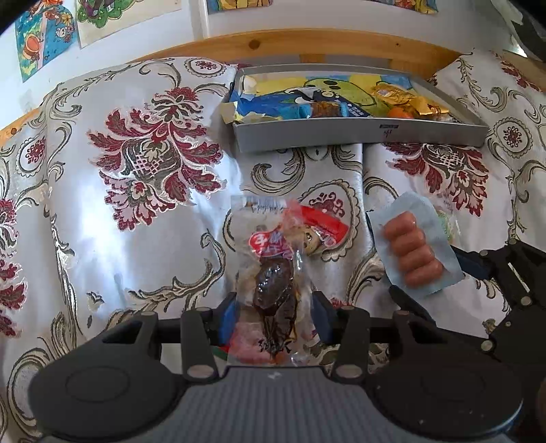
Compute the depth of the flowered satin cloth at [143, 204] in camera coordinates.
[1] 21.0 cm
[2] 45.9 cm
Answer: 1
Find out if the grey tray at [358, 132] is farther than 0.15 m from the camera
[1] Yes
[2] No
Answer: 1
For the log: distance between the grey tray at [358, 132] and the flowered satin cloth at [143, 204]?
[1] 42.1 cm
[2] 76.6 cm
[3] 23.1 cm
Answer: 3
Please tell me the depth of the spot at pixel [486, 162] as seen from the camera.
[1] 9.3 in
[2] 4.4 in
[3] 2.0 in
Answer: 1
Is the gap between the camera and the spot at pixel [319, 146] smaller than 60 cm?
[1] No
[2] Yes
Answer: 2
